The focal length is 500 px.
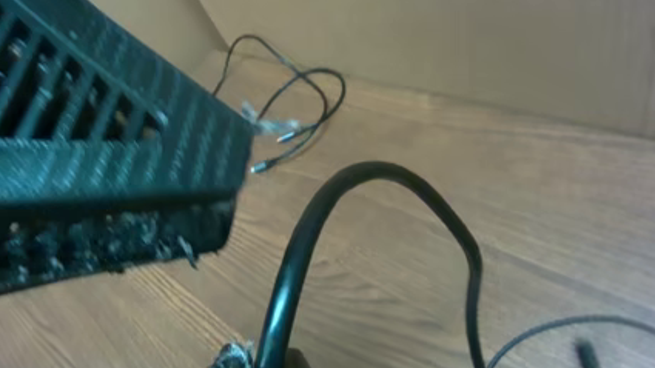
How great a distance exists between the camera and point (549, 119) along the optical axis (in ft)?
1.837

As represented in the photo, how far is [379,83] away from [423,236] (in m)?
0.259

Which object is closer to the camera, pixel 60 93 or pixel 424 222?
pixel 60 93

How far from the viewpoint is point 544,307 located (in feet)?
1.464

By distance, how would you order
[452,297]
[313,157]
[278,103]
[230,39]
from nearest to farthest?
[452,297]
[313,157]
[278,103]
[230,39]

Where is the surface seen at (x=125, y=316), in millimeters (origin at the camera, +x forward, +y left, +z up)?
(629, 265, -174)

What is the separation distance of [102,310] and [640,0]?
0.674 metres

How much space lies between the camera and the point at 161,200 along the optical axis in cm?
7.9

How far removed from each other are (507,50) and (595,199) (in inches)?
6.53

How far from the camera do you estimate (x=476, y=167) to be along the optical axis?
559mm

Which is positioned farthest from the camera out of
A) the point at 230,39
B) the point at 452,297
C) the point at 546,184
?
the point at 230,39

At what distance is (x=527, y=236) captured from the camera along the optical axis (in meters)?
0.490

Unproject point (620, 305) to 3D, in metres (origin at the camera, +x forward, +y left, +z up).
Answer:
(0.425, -0.234, -0.098)

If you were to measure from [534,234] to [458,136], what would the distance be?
15.3cm

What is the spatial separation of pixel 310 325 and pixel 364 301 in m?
0.062

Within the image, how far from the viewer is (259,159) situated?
71.1cm

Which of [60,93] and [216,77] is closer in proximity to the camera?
[60,93]

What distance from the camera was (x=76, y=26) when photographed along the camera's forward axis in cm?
7.9

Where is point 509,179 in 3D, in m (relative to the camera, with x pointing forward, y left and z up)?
(0.535, -0.185, 0.005)

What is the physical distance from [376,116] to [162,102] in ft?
1.954

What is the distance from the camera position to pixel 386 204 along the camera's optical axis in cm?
57.6

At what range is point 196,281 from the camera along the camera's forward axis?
2.027 ft
